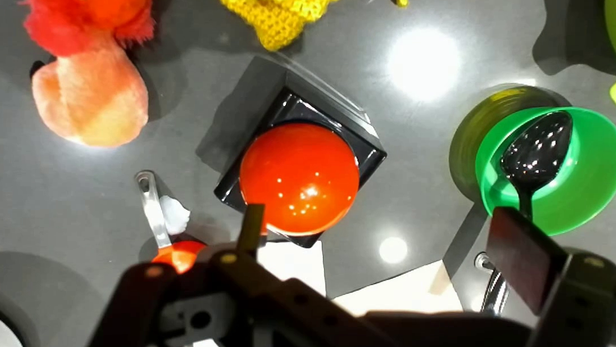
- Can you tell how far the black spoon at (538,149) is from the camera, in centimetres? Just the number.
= 37.1
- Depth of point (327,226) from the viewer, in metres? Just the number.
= 0.305
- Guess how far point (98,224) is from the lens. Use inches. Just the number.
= 16.9
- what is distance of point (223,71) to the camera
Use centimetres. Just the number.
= 36.6
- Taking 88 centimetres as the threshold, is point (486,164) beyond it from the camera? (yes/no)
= no
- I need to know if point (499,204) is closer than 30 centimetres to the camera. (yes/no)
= no
